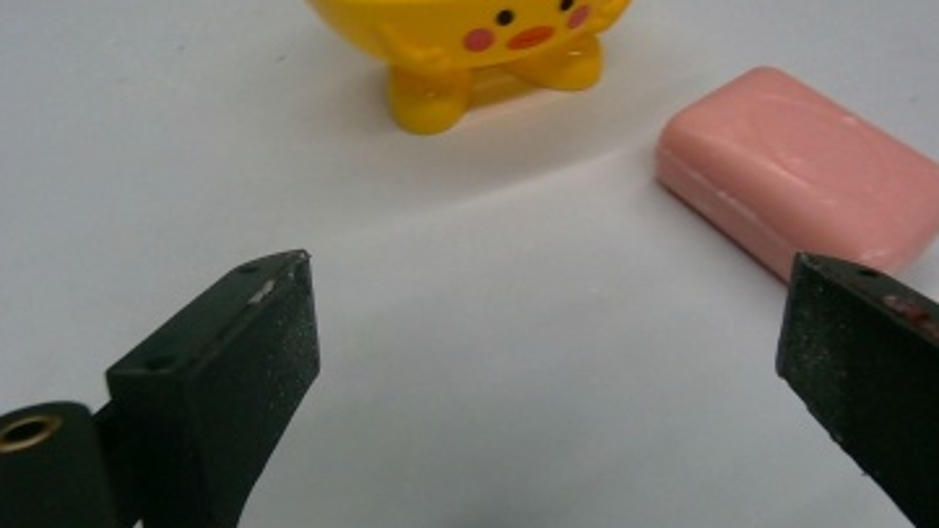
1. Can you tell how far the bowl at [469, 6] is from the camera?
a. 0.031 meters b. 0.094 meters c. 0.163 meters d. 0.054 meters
c.
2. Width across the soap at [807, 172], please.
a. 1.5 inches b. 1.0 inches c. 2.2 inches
c.
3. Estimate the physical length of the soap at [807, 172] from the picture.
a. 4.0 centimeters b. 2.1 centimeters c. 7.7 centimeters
c.
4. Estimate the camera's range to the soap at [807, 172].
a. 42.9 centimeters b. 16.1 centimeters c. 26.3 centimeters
b.
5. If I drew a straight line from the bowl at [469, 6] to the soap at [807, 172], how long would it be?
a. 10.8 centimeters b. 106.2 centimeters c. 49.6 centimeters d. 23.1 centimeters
a.
